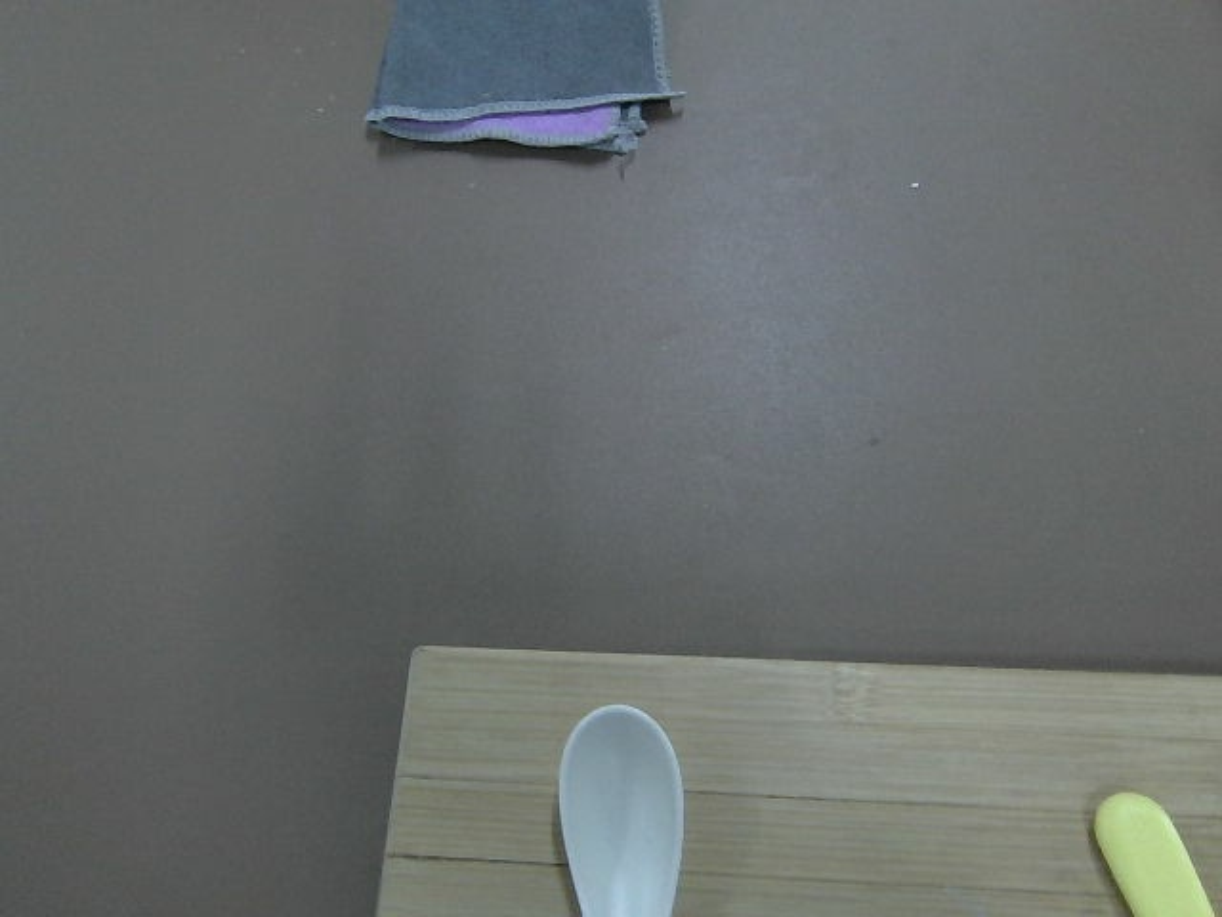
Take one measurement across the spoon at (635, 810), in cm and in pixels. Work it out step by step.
Physical span ~ 3.5 cm
Endpoints: (560, 810), (682, 810)
Span in pixels = 682 - 560 = 122 px
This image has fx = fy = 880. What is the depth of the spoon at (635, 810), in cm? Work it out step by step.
Depth = focal length * physical span / span in pixels = 880 * 3.5 / 122 = 25.2 cm
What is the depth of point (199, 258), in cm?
37.6
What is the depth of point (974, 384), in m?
0.340
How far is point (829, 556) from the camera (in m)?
0.315
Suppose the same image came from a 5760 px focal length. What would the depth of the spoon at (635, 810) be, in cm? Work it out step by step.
Depth = focal length * physical span / span in pixels = 5760 * 3.5 / 122 = 165.2 cm
